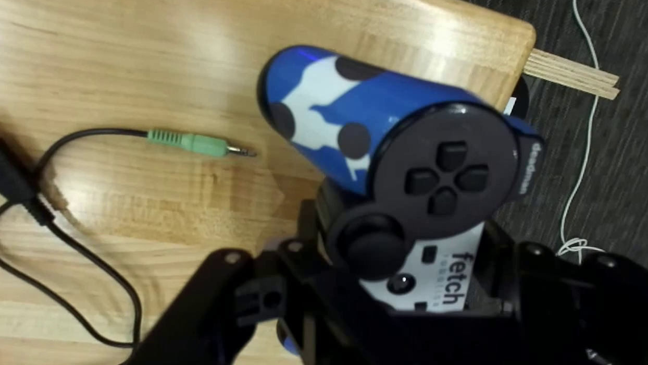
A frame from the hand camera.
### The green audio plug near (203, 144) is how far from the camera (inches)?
Roughly 7.2in.

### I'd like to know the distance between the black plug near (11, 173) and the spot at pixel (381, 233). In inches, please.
Roughly 6.6in.

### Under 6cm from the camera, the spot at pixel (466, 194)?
No.

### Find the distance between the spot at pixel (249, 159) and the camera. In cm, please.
Roughly 19.8cm.

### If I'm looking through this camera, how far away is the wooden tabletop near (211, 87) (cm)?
Roughly 18.1cm.

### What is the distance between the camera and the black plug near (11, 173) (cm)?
Roughly 17.1cm.

